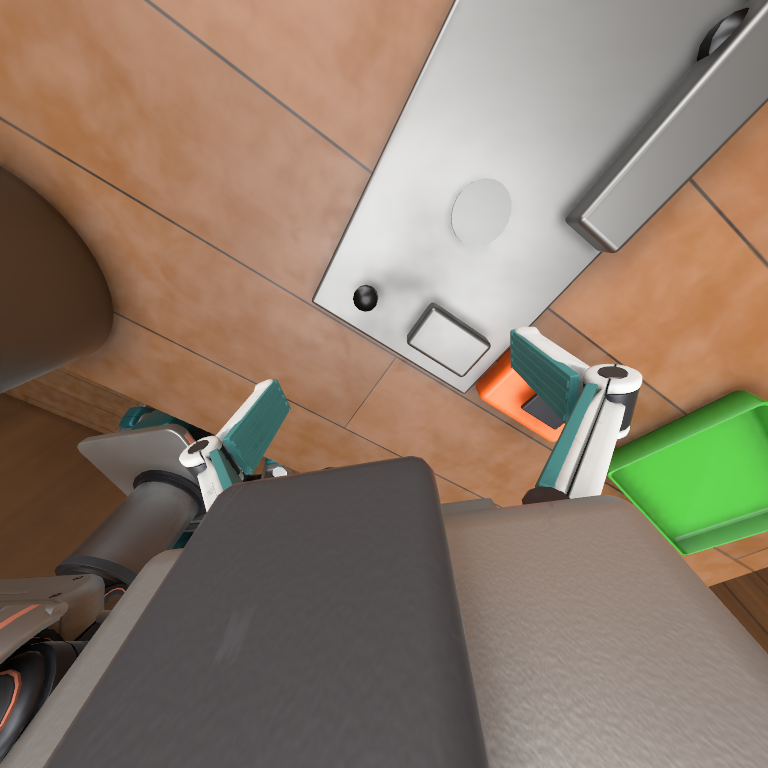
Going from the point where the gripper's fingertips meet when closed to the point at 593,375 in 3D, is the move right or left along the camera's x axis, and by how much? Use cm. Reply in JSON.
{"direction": "right", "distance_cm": 7.4}

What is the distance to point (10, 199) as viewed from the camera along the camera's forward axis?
0.246 m

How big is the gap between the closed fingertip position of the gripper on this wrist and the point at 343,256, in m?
0.166

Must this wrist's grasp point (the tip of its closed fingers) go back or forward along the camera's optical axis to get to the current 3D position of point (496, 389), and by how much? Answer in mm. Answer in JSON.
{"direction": "forward", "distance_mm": 143}

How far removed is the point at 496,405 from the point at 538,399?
4.5cm

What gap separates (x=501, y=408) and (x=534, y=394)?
4.1 cm

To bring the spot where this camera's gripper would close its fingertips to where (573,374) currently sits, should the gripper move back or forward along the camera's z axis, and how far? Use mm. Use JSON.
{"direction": "back", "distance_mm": 65}

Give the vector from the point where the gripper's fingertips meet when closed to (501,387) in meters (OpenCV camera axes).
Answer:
(0.130, 0.011, 0.142)

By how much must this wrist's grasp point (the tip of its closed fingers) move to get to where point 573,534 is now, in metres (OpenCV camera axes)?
(0.025, 0.031, -0.130)

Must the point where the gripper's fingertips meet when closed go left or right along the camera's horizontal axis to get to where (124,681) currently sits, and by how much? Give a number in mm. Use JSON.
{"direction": "left", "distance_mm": 26}

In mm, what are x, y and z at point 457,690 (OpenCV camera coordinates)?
(5, 20, 18)

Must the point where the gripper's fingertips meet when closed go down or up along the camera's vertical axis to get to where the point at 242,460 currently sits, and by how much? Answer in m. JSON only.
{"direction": "down", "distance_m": 0.044}

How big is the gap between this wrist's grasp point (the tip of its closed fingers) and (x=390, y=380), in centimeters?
18.5

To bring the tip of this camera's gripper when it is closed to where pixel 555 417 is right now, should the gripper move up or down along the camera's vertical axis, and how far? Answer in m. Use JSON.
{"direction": "down", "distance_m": 0.045}

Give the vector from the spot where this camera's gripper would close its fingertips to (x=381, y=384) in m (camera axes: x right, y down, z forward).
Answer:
(-0.008, 0.008, 0.189)

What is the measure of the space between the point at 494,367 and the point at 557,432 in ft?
0.387

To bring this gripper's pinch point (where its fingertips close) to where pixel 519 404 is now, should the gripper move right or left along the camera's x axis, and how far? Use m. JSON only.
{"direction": "right", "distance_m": 0.156}

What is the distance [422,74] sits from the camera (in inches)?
8.17

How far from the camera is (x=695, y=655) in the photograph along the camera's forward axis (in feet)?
0.098

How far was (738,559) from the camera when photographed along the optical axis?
20.18 inches
